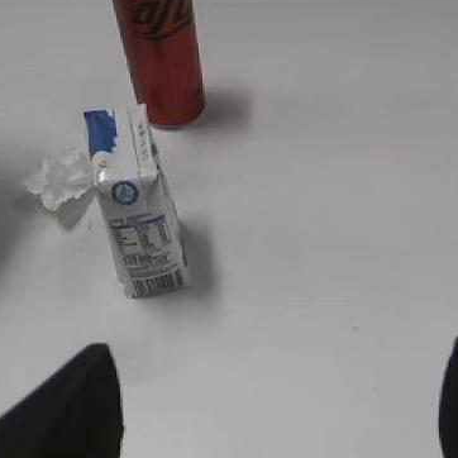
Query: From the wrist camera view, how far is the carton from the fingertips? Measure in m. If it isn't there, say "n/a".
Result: 0.234 m
